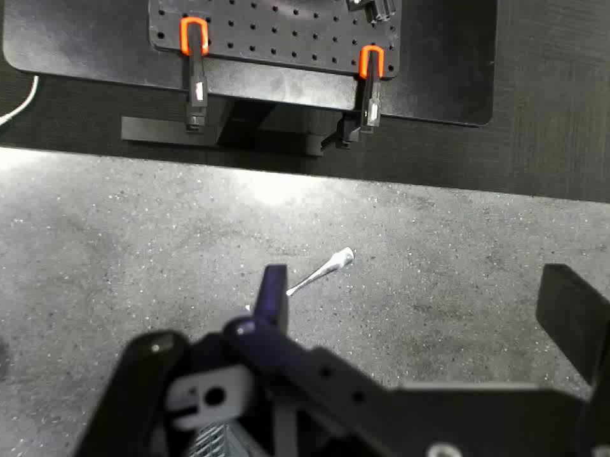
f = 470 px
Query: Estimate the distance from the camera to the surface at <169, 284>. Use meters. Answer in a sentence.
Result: The camera depth at the surface at <169, 284> is 0.543 metres.
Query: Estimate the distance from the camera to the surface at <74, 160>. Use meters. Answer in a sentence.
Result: The camera depth at the surface at <74, 160> is 0.522 metres.
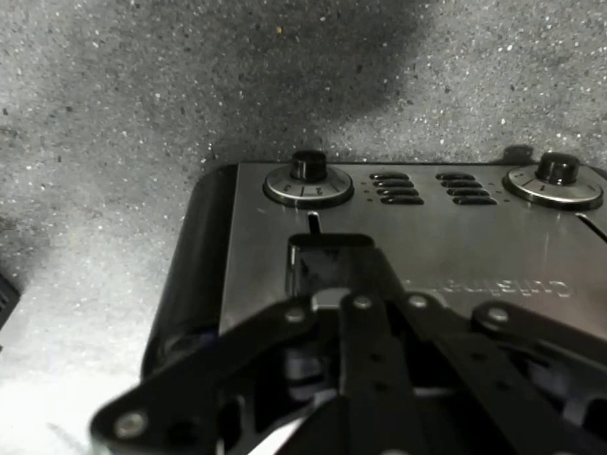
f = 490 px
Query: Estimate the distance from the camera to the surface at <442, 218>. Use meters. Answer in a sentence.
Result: The camera depth at the surface at <442, 218> is 0.260 metres.
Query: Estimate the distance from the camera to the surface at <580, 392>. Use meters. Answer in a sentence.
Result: The camera depth at the surface at <580, 392> is 0.108 metres.
